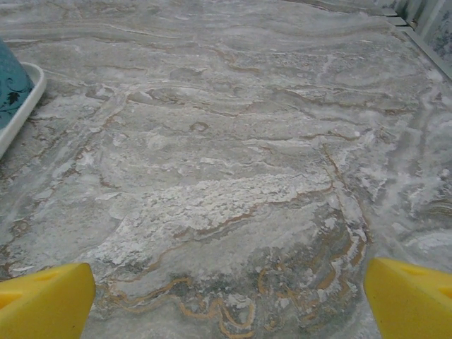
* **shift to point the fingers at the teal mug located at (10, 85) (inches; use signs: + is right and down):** (-6.8, -1.6)
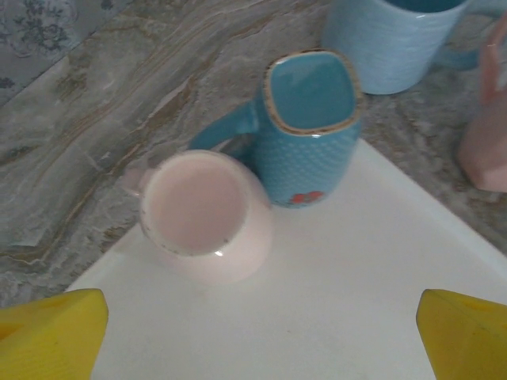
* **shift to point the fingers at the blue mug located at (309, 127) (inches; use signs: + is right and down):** (+0.9, -1.3)
